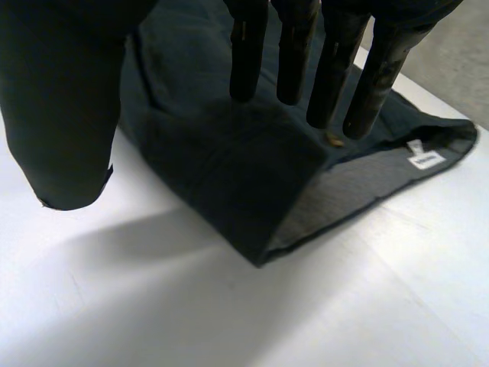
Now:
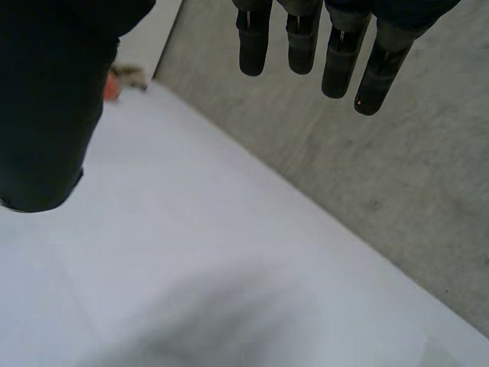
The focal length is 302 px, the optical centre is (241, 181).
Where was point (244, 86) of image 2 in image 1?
out of view
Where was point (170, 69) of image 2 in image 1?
out of view
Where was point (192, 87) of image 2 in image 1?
out of view
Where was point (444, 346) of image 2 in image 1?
out of view
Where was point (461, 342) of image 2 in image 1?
out of view
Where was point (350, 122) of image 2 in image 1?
out of view
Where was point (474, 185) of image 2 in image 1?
out of view
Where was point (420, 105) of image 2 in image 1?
out of view
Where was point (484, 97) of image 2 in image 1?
out of view
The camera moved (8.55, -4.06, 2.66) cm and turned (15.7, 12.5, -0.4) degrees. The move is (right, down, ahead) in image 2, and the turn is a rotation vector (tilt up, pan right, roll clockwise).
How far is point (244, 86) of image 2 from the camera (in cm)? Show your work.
Same point in image 1: out of view, so can't triangulate
Depth by eye ≈ 78.9 cm
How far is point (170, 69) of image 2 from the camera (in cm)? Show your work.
Same point in image 1: out of view, so can't triangulate
Depth by eye ≈ 95.5 cm
